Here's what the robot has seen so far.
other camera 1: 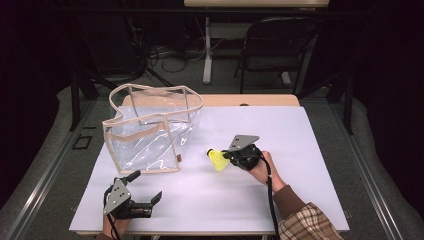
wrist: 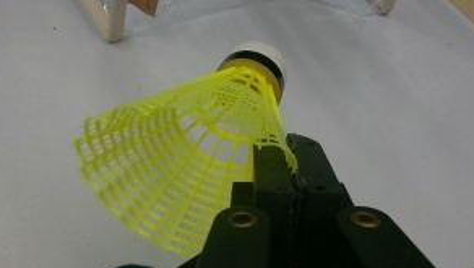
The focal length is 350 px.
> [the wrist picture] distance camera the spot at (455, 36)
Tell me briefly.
Close to 29.2cm.
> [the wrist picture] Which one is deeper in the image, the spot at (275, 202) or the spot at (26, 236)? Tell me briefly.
The spot at (26, 236), by depth.
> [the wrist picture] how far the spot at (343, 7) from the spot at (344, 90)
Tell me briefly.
~9.2cm
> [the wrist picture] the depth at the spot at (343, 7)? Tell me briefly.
Its depth is about 28.9cm.
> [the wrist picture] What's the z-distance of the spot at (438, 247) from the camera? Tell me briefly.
The spot at (438, 247) sits about 18.0cm away.
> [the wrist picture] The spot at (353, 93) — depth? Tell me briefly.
Depth: 23.5cm.
